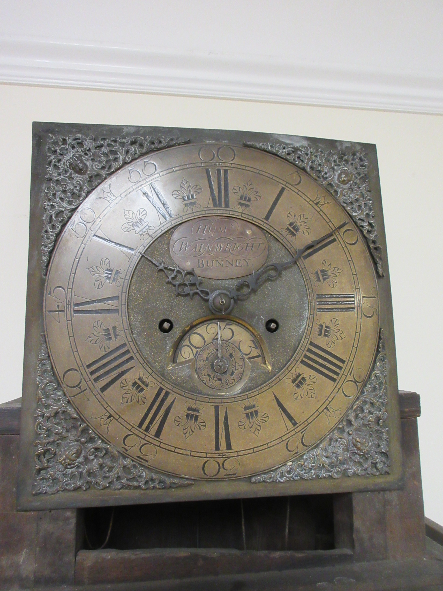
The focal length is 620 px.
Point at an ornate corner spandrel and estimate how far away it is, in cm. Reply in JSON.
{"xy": [79, 448], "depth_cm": 49.9}
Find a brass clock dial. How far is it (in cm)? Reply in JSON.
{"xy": [211, 311], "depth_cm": 53.2}
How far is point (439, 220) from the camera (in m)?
0.715
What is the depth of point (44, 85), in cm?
66.4
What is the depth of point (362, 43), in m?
0.726
